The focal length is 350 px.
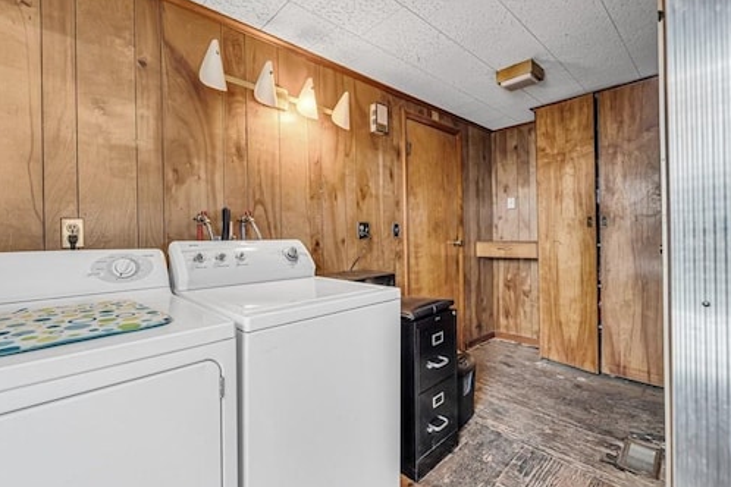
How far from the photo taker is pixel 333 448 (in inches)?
45.1

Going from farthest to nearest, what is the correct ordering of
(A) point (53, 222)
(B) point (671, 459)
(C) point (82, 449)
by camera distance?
1. (B) point (671, 459)
2. (A) point (53, 222)
3. (C) point (82, 449)

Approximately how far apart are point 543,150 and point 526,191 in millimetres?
655

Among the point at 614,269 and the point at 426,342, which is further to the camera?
the point at 614,269

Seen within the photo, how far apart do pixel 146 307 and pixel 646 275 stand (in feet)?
10.6

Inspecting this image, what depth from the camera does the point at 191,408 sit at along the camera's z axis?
79cm

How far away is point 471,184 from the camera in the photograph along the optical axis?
12.0ft

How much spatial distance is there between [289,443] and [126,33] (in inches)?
66.7

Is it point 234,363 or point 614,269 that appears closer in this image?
point 234,363

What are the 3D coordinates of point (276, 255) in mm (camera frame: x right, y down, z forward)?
(-421, 56, 1562)

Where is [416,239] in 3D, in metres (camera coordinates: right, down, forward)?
(0.39, -0.04, 2.93)

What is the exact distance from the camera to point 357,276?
1974 millimetres

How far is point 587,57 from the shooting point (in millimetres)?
2306

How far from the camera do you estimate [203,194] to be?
5.14 feet

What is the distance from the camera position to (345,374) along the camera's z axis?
3.81ft

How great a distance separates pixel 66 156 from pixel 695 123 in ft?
5.81

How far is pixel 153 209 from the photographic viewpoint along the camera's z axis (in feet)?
4.61

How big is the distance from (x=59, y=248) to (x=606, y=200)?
3496 millimetres

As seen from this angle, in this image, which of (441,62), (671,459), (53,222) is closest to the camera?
(53,222)

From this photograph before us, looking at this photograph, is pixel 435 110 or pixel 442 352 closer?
pixel 442 352

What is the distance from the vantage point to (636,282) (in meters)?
2.84

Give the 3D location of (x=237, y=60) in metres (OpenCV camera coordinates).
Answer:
(-0.67, -0.94, 1.68)

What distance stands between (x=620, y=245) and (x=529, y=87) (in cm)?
139
